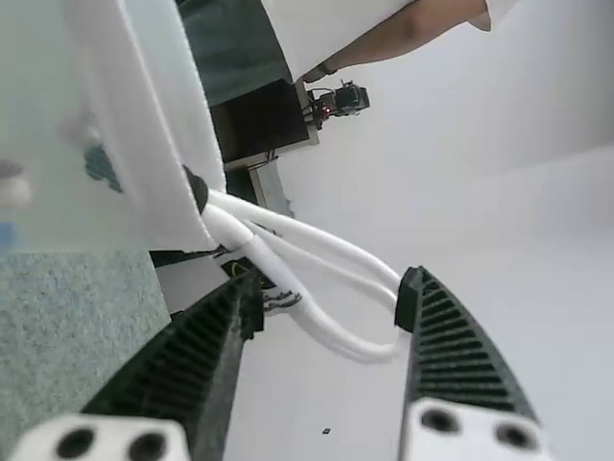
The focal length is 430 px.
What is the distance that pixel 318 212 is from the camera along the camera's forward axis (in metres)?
1.870

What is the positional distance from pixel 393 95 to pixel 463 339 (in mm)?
1857

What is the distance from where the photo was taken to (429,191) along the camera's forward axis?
1825mm

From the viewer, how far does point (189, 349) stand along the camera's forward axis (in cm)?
9.8

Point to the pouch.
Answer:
[145,126]

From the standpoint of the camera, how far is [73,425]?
7.1cm

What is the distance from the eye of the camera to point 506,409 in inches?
3.02

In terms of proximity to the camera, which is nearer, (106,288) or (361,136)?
(106,288)

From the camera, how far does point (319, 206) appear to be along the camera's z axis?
6.132 feet

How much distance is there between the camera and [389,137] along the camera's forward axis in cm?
183.6

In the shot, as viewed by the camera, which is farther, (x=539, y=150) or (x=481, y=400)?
(x=539, y=150)

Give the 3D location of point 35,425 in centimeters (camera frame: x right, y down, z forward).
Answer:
(-18.8, 14.1, 30.8)

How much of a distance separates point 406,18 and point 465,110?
120.6 cm

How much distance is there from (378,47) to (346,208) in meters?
1.114

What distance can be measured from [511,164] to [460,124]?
266mm

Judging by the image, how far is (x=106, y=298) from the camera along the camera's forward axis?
44.3cm

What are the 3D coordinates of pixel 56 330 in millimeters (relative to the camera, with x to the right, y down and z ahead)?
(-199, 85, 356)

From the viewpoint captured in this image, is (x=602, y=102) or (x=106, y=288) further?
(x=602, y=102)
